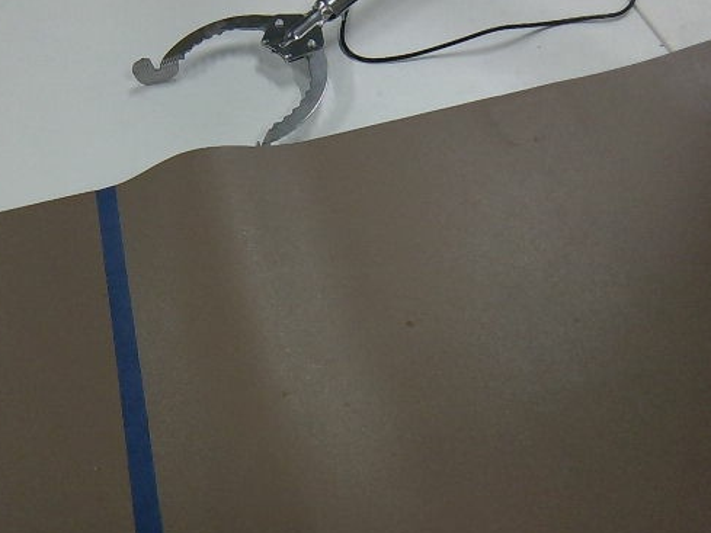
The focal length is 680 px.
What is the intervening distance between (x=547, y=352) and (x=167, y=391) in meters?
0.159

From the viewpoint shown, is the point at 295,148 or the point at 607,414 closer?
the point at 607,414

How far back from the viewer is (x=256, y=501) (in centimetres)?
25.1

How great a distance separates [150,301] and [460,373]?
14.0 cm

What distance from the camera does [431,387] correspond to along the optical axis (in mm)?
276

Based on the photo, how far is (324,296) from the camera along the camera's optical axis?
30.0 centimetres

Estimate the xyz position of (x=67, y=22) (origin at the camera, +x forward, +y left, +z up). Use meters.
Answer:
(0.572, 0.243, 0.206)

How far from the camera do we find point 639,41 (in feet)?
1.801

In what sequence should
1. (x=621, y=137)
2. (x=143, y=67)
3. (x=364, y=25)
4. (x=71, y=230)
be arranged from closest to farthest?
(x=71, y=230) → (x=621, y=137) → (x=143, y=67) → (x=364, y=25)

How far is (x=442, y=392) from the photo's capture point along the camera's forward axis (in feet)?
0.901

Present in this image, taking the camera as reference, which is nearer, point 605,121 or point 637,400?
point 637,400

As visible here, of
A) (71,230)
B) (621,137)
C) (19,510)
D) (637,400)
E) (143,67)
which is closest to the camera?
(19,510)

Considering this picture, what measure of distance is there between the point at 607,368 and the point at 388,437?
0.310 feet

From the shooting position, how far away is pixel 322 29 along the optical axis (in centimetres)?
52.8

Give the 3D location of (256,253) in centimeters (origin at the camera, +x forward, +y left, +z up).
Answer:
(31.3, 4.6, 0.6)

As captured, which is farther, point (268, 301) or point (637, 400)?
point (268, 301)

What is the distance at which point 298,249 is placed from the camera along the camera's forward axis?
12.39 inches

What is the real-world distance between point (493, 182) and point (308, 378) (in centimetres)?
13.5

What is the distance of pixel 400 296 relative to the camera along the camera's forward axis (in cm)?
30.0

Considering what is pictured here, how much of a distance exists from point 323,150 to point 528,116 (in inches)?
4.22

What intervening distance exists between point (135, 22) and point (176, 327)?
37.7 cm

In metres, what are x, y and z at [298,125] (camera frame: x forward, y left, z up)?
(0.486, 0.041, 0.100)

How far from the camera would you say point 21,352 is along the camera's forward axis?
288mm
